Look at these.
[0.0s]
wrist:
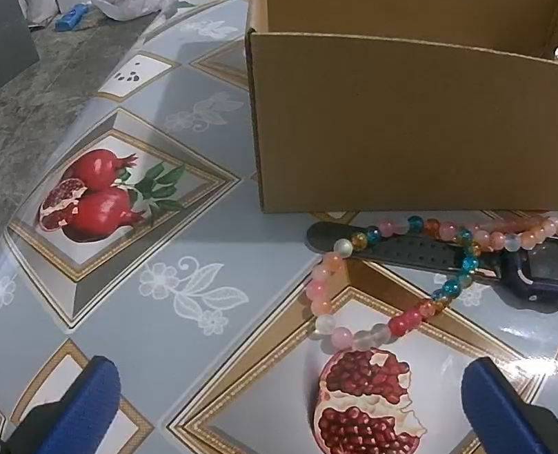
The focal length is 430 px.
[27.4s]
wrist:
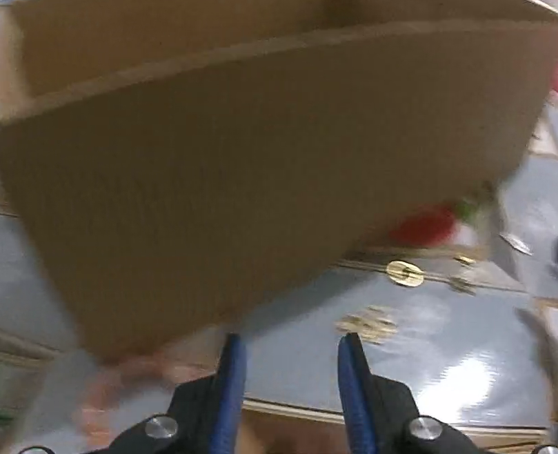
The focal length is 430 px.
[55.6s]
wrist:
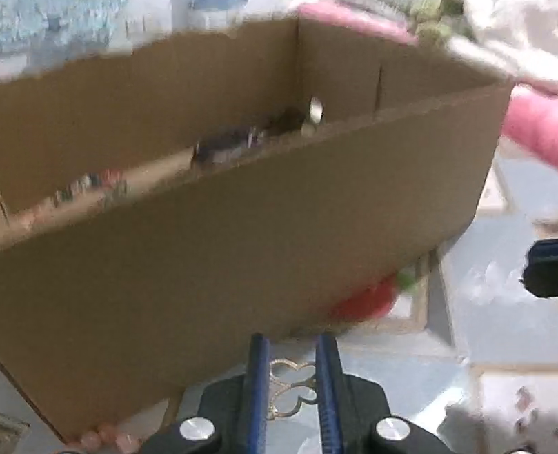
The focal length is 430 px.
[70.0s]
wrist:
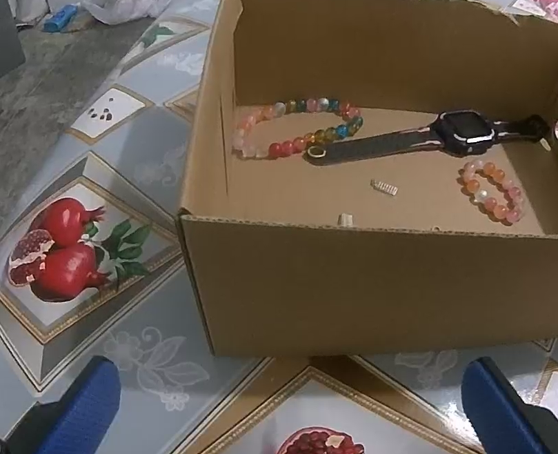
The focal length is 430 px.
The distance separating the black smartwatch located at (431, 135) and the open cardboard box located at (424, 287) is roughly 199 millimeters.
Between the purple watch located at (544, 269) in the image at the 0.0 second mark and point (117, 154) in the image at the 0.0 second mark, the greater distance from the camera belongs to point (117, 154) in the image at the 0.0 second mark.
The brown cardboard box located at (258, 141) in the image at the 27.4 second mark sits 124 millimeters from the camera.
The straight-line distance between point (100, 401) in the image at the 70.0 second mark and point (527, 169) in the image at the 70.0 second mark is 346 millimeters.
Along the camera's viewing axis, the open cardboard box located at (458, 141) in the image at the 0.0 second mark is 202 millimeters out.
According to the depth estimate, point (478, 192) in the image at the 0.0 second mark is 231 millimeters from the camera.
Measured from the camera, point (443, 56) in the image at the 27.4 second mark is 142 millimeters away.
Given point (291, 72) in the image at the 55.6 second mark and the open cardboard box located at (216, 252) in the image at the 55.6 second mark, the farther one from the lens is point (291, 72) in the image at the 55.6 second mark.
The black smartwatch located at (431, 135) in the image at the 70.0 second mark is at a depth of 318 millimeters.
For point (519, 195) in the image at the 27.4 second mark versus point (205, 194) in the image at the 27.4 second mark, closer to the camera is point (205, 194) in the image at the 27.4 second mark.
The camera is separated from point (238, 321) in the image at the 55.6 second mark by 179 millimeters.
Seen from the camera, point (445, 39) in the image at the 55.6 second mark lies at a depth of 554 millimeters.
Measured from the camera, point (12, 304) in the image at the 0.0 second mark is 212 millimeters away.
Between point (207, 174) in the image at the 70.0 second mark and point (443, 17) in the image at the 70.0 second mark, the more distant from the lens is point (443, 17) in the image at the 70.0 second mark.
